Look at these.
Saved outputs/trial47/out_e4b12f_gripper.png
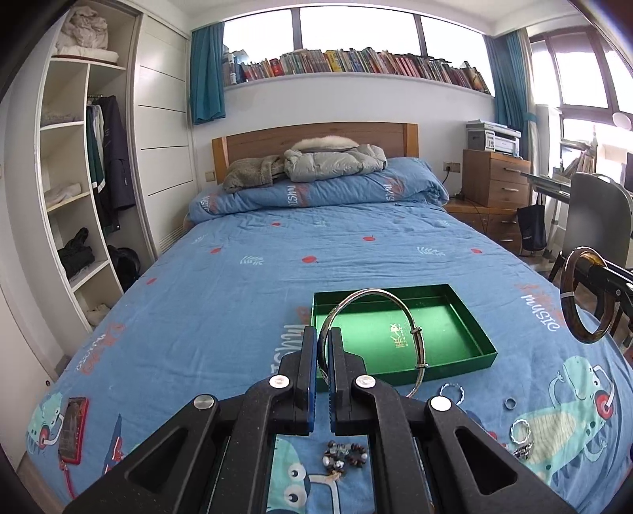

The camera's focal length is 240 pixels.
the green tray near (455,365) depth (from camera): 12 in
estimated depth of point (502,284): 20 in
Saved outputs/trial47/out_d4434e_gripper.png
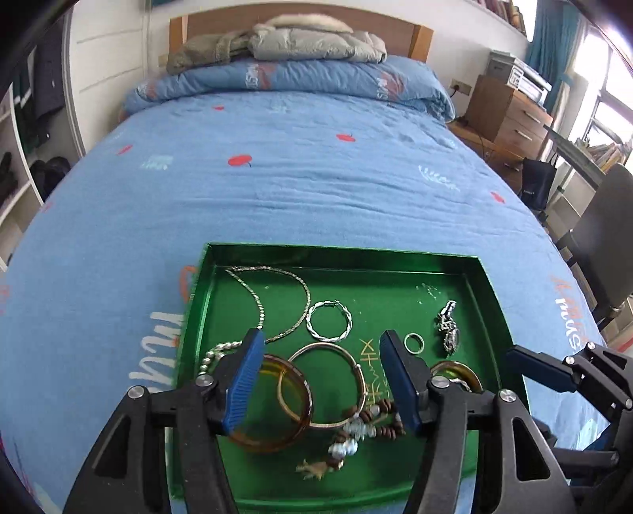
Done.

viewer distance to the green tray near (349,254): 9 in
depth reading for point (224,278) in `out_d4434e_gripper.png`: 9 in
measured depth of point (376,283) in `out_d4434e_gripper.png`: 10 in
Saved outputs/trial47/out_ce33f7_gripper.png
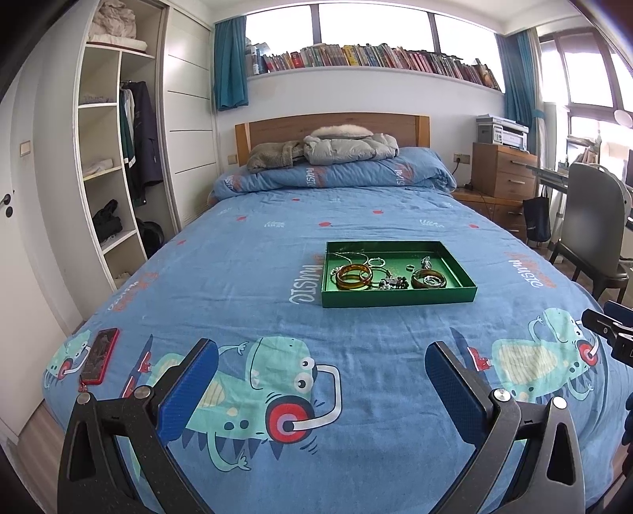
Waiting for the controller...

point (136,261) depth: 45 in
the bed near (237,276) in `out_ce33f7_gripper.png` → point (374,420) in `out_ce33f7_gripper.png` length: 17 in
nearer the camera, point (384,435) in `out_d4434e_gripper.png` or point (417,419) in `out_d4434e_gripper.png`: point (417,419) in `out_d4434e_gripper.png`
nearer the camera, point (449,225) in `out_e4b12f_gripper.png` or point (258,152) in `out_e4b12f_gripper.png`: point (449,225) in `out_e4b12f_gripper.png`
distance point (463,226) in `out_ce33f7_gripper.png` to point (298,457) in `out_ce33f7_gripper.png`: 34 in
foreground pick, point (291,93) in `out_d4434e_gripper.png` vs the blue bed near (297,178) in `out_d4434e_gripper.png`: the blue bed near (297,178) in `out_d4434e_gripper.png`
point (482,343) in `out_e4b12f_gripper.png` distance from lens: 13 in
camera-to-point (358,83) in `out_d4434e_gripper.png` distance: 31 in
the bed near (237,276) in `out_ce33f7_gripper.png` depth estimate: 22 in
